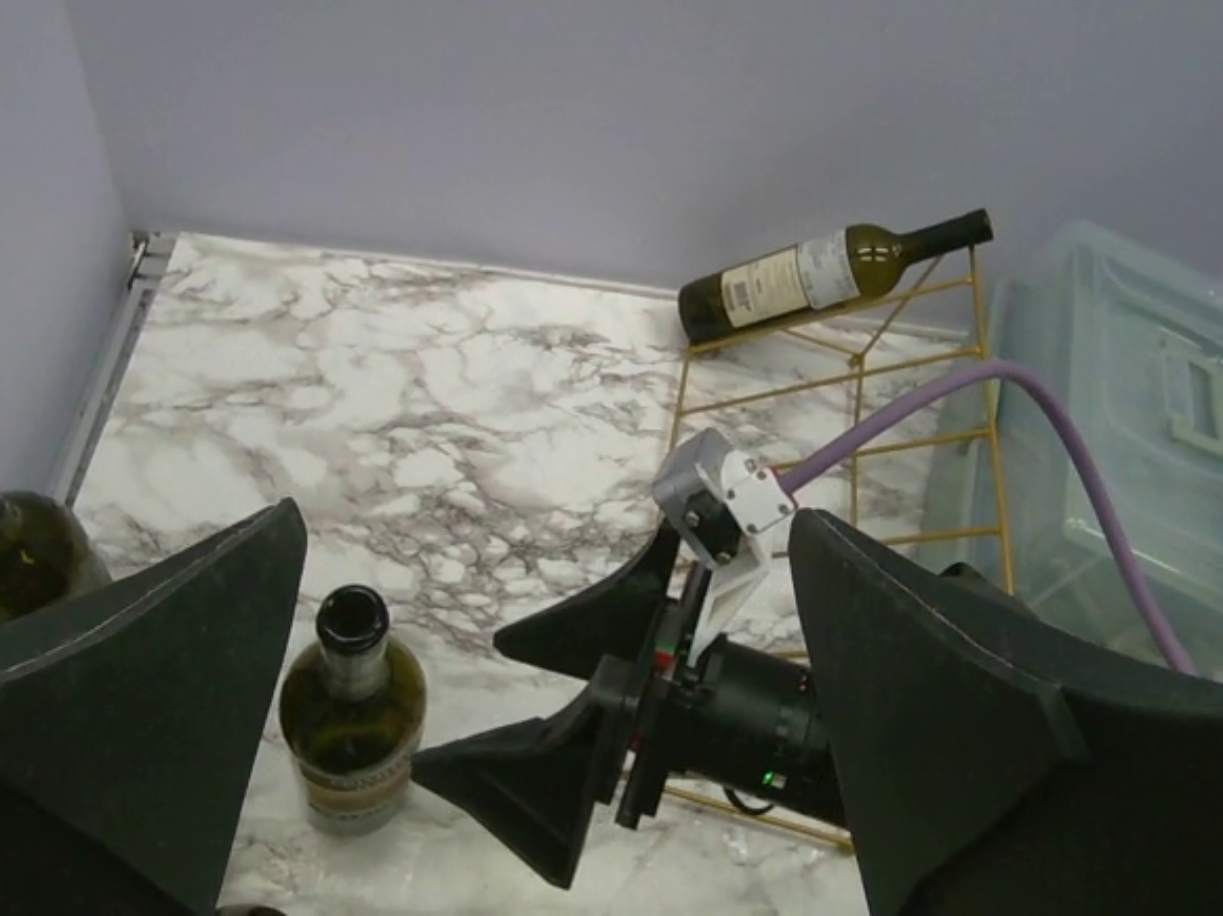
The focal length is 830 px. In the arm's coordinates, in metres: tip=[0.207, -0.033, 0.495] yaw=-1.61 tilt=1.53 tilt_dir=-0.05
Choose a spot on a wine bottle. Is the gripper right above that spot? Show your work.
Wine bottle: at (354, 693)
Spot straight below the gripper: (400, 899)
Offset right in the image ≈ -0.039 m
Offset up in the image ≈ 0.052 m
Image right, in the arm's axes = (cos(yaw), sin(yaw)) = (cos(-1.61), sin(-1.61)) = (-0.039, -0.999)
Image up, in the arm's axes = (-sin(yaw), cos(yaw)) = (0.999, -0.039)
Move = offset right × image right + offset up × image up = -0.039 × (-0.039, -0.999) + 0.052 × (0.999, -0.039) = (0.053, 0.037) m
New position = tip + move = (0.207, -0.033) + (0.053, 0.037) = (0.260, 0.004) m
Length of the move = √(0.053² + 0.037²) = 0.065 m
Lined up (within 0.02 m)? 0.065 ≥ 0.02, so no
